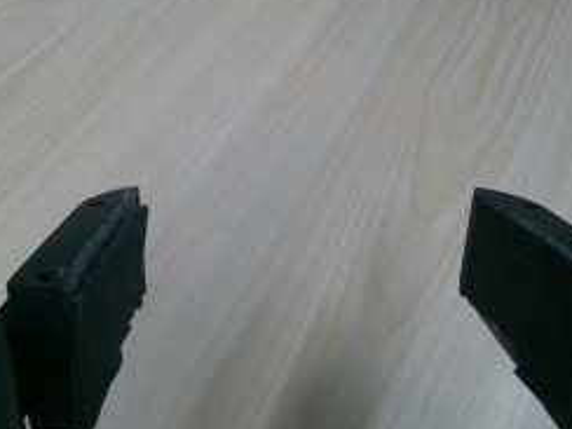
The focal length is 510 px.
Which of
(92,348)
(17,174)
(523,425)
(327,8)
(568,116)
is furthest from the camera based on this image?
(327,8)

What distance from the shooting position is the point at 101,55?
0.633ft

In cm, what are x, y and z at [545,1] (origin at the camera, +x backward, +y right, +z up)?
(-22.2, 11.3, 9.3)

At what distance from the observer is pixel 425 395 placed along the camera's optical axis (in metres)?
0.134

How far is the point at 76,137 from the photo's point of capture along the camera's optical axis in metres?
0.172

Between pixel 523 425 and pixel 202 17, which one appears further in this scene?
pixel 202 17

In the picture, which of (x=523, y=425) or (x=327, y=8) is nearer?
(x=523, y=425)

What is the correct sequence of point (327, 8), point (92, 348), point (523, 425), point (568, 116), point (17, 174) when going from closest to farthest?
point (92, 348) < point (523, 425) < point (17, 174) < point (568, 116) < point (327, 8)

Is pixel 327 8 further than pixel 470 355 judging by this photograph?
Yes

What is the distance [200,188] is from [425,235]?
0.236 feet

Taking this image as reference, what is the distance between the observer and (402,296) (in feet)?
0.486

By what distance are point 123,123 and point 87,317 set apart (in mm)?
120

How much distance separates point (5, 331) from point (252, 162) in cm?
11.2

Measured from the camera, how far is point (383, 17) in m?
0.212

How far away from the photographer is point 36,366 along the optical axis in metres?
0.068

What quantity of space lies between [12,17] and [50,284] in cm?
18.5

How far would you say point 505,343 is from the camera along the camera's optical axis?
9.2cm

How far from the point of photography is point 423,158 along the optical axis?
17.5cm

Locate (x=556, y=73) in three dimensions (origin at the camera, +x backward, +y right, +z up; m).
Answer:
(-0.199, 0.105, 0.055)

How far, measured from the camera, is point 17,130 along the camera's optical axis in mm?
172

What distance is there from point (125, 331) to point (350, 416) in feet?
0.224

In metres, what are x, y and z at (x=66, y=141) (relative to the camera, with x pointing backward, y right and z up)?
(-0.171, -0.076, 0.025)

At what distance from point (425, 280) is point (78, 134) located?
4.88 inches
